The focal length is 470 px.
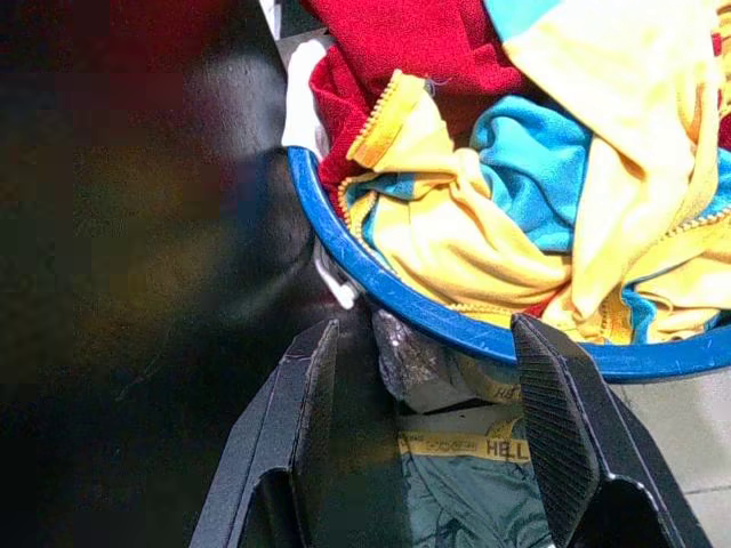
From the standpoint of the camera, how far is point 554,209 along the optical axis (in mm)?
219

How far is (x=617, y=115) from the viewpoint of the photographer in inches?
8.23

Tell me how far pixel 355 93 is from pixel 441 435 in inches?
18.67

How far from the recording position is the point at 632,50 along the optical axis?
0.688ft

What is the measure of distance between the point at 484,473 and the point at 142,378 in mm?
554

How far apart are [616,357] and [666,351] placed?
0.021 metres

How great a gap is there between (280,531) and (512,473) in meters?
0.575

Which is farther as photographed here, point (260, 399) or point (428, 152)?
point (428, 152)

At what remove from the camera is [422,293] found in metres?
0.237

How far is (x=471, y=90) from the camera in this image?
23.4 centimetres

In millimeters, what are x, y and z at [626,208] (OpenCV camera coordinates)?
(112, -30, 203)

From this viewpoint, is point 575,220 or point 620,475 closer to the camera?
point 620,475

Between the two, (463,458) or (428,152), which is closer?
(428,152)

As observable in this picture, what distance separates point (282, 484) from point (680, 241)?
21.3 centimetres

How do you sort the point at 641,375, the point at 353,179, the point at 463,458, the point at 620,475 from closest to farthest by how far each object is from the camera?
1. the point at 620,475
2. the point at 641,375
3. the point at 353,179
4. the point at 463,458

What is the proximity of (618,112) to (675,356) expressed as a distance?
0.110m

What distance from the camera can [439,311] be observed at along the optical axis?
21.5 cm

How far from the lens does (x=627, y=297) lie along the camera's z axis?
0.695 feet

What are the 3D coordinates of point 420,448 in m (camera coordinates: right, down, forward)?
(0.063, 0.221, 0.596)

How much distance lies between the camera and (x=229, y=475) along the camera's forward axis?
70 mm

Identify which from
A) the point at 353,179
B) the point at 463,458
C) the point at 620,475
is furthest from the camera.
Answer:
the point at 463,458

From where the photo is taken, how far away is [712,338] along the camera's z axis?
189 millimetres

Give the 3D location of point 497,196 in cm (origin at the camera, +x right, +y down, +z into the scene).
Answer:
(6.1, -3.8, 22.6)
